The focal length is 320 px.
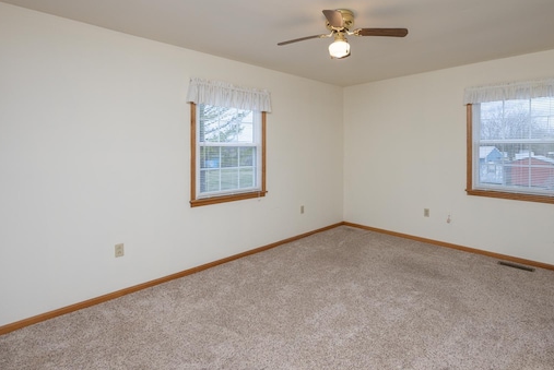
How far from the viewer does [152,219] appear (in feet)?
10.8

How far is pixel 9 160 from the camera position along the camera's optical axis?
99.2 inches

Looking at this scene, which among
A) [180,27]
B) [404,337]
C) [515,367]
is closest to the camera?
[515,367]

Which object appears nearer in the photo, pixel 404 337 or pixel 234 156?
pixel 404 337

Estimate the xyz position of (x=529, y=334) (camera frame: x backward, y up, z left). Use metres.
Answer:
(-2.20, -1.08, -1.83)

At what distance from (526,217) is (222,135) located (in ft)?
12.1

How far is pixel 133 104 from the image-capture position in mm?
3116

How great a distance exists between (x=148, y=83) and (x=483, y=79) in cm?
387

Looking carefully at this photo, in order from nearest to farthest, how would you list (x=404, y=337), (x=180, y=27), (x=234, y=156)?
1. (x=404, y=337)
2. (x=180, y=27)
3. (x=234, y=156)

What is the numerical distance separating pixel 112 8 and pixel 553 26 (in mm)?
3693

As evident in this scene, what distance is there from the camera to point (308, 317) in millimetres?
2570

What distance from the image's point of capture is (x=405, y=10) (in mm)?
2362

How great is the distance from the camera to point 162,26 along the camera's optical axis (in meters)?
2.85

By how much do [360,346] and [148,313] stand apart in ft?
5.68

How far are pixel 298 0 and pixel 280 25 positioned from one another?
0.48m

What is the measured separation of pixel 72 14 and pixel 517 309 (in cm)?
436

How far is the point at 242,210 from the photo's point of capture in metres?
4.07

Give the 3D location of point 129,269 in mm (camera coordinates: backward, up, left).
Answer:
(-3171, -802, 1399)

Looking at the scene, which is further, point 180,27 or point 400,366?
point 180,27

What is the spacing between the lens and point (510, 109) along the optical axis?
11.7 feet

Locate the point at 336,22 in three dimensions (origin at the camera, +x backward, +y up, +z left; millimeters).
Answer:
(-2097, 1098, -402)

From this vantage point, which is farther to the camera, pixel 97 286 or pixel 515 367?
pixel 97 286

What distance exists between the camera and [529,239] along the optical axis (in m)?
3.51
